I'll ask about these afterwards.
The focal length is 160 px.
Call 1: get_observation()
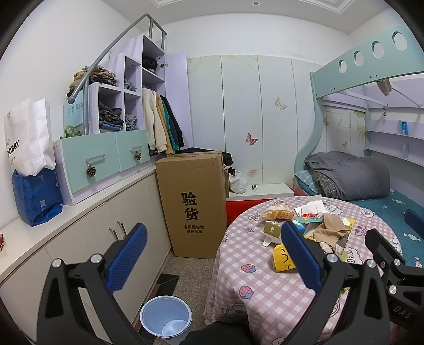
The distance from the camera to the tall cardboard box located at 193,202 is 1.11 m.
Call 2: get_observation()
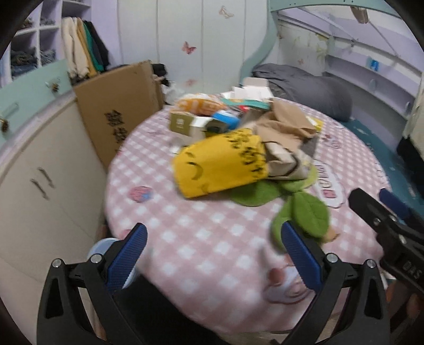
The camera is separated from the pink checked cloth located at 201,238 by 0.15 m.
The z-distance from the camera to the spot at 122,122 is 0.81 m.
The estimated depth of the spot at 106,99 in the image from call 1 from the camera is 0.84 m.
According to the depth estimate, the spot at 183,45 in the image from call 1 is 1.41 m from the camera.
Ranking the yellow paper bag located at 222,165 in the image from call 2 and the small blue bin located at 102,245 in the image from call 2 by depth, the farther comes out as the small blue bin.
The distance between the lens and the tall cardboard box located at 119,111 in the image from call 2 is 0.76 m.
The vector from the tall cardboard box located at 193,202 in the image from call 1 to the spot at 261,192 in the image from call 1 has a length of 0.74 m.
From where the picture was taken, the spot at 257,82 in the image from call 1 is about 1.46 m away.
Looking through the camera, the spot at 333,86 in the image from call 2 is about 0.95 m away.
